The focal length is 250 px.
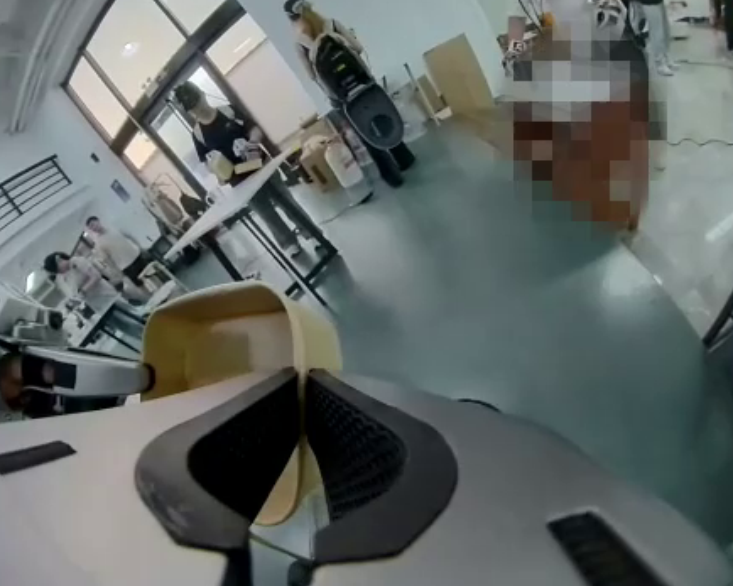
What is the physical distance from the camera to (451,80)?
2.48 m

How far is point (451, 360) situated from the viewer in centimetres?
92.3

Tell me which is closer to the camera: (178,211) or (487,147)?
(487,147)

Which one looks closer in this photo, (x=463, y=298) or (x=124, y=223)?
(x=463, y=298)

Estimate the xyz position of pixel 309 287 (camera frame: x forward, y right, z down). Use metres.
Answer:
(1.474, -0.326, -0.025)

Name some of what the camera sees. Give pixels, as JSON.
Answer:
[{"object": "container", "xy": [220, 325]}]

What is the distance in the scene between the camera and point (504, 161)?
146.8 centimetres

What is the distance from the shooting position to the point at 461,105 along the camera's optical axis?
2.71 meters

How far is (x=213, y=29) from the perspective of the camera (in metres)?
1.83

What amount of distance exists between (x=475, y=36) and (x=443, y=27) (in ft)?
1.37

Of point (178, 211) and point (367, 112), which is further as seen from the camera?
point (178, 211)

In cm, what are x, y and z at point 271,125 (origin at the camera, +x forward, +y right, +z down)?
(296.9, -128.5, -238.1)

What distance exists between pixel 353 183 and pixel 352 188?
0.252ft

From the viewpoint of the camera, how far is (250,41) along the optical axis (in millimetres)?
2103

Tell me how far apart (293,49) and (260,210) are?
90.44 inches

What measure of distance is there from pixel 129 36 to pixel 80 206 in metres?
3.19

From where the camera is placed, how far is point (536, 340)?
81.0cm

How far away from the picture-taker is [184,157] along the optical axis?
303.5 cm
